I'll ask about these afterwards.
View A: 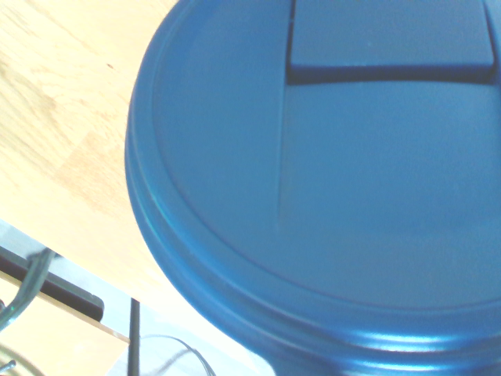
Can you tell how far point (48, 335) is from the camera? 60 cm.
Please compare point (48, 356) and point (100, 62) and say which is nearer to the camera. Point (100, 62).
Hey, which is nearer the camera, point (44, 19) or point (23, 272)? Point (44, 19).
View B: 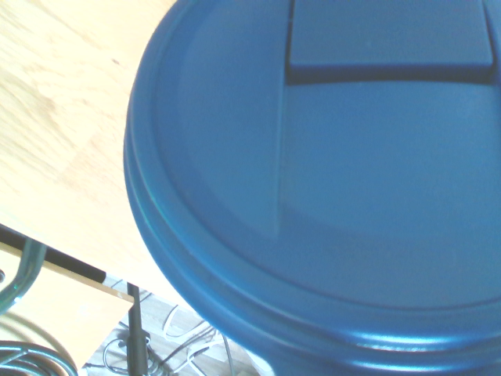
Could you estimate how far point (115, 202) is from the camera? 37 cm.
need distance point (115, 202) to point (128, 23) 14 cm.
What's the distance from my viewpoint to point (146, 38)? 31 cm.
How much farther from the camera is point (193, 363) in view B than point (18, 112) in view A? 128 cm.
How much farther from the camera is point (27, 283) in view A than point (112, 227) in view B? 16 cm.
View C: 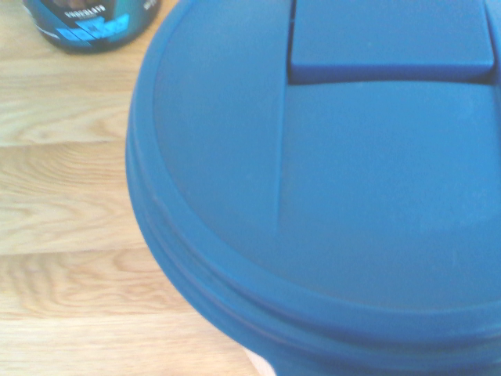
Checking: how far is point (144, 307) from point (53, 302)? 7 cm.
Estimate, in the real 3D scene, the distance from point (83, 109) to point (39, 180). 8 cm.
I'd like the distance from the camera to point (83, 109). 42 cm.
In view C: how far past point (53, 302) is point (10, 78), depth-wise 11 cm.
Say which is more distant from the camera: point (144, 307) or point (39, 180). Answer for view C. Point (39, 180).
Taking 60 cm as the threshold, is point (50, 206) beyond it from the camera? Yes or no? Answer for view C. No.
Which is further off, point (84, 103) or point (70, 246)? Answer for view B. Point (70, 246).
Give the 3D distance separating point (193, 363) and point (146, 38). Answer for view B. 151 cm.
